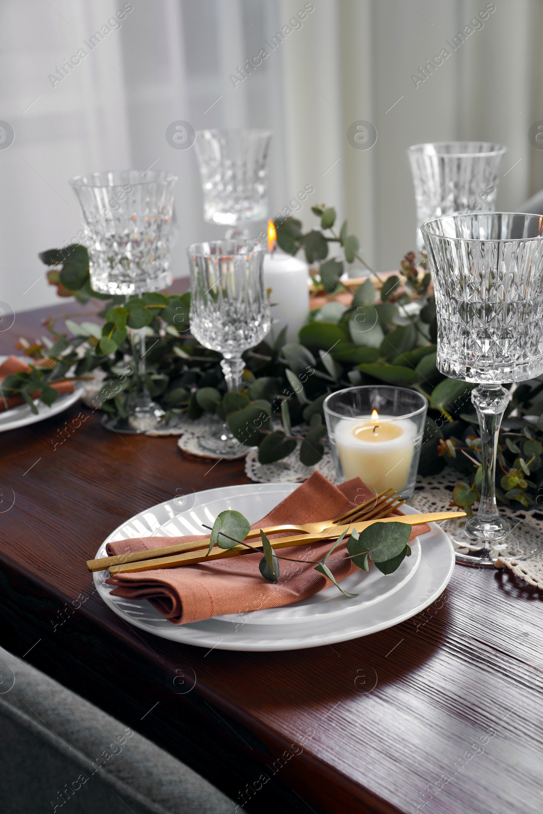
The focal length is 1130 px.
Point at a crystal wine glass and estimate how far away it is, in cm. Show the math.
Location: (129, 257)
Opposite edges: (124, 172), (138, 430)
Size in pixels = √((138 - 124)² + (430 - 172)²) = 258 px
True size ≈ 24.9 cm
Distance from the camera = focal length · true size / size in pixels = 1130 · 24.9 / 258 = 109.1 cm
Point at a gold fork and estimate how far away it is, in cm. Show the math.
Location: (348, 516)
Opposite edges: (87, 565), (405, 501)
Size in pixels = √((405 - 87)² + (565 - 501)²) = 324 px
True size ≈ 22.8 cm
Distance from the camera = focal length · true size / size in pixels = 1130 · 22.8 / 324 = 79.5 cm
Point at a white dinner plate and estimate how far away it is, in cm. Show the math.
Location: (299, 615)
Opposite edges: (96, 554), (435, 596)
Size in pixels = √((435 - 96)² + (596 - 554)²) = 342 px
True size ≈ 21.9 cm
Distance from the camera = focal length · true size / size in pixels = 1130 · 21.9 / 342 = 72.4 cm
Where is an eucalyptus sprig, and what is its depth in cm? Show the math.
Location: (356, 544)
Opposite edges: (210, 540), (410, 553)
Size in pixels = √((410 - 210)² + (553 - 540)²) = 200 px
True size ≈ 13.0 cm
Distance from the camera = focal length · true size / size in pixels = 1130 · 13.0 / 200 = 73.5 cm
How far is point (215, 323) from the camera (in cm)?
99.4
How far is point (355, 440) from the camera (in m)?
0.875
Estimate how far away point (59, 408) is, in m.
1.096
